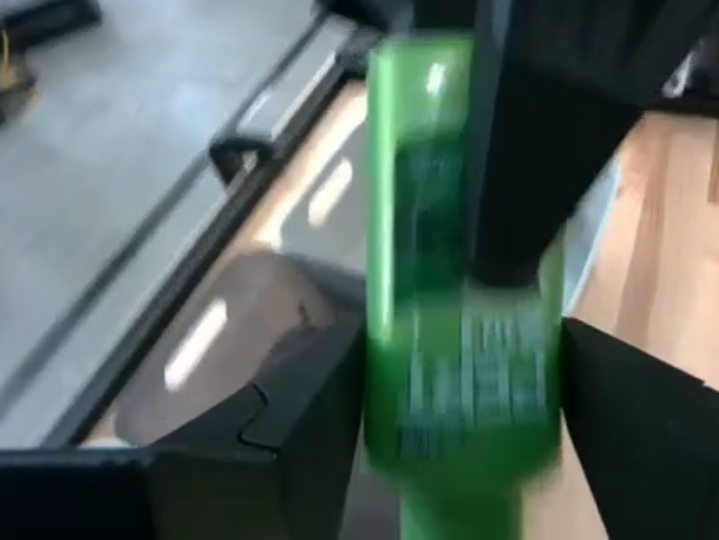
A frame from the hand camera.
How far does the bottle near (463, 431) sit from the gripper fingertips in cm? Round it.
2

